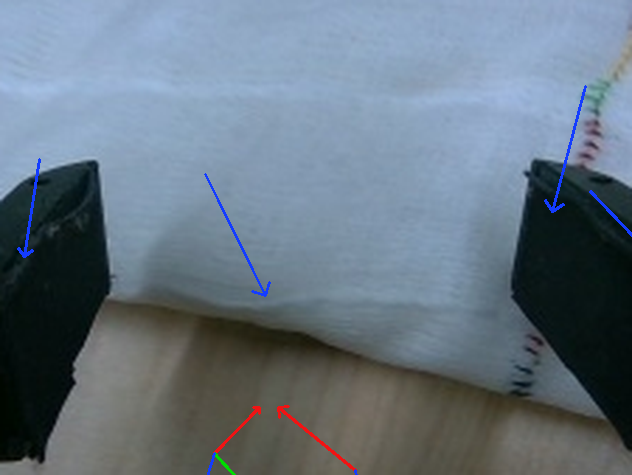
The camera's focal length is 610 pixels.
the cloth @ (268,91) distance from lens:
129mm
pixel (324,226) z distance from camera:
108mm
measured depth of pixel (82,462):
113mm
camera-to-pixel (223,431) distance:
115mm
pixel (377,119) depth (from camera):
121mm
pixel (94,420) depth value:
116mm
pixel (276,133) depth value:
122mm
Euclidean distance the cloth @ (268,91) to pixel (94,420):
75mm
